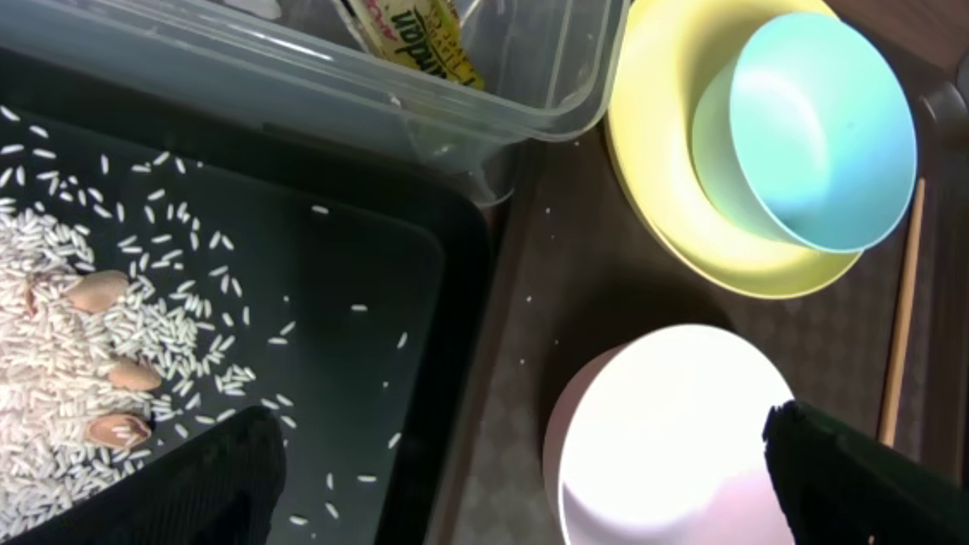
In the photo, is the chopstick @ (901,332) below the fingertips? no
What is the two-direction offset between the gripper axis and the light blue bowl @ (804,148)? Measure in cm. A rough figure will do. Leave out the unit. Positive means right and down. (+16, +2)
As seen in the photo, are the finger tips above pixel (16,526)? yes
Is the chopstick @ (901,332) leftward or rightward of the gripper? right
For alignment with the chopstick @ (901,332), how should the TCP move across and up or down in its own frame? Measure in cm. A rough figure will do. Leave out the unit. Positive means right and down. (+23, +12)
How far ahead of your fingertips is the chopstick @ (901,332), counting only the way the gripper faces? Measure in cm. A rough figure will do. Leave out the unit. 20
